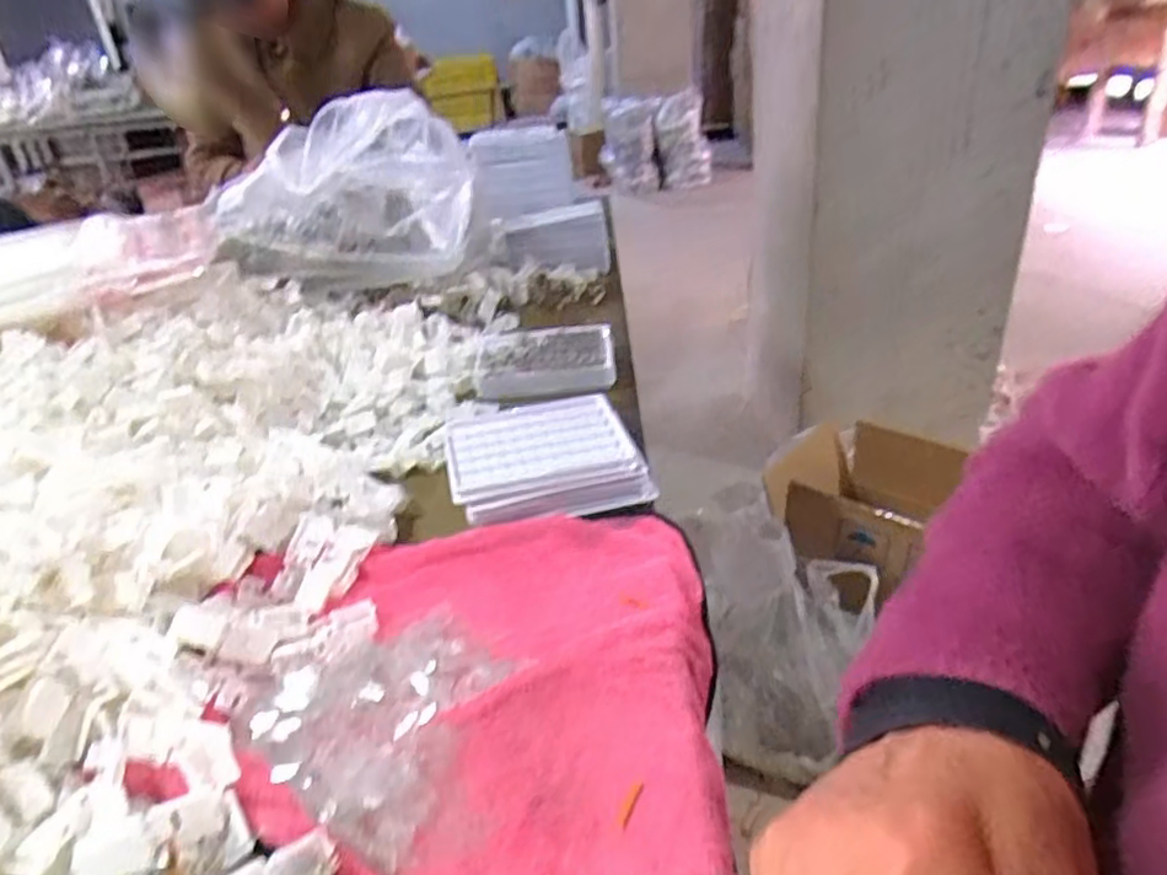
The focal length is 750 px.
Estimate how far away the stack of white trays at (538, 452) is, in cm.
57.0
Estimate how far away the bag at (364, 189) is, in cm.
79.0
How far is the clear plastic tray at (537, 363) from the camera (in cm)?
74.9
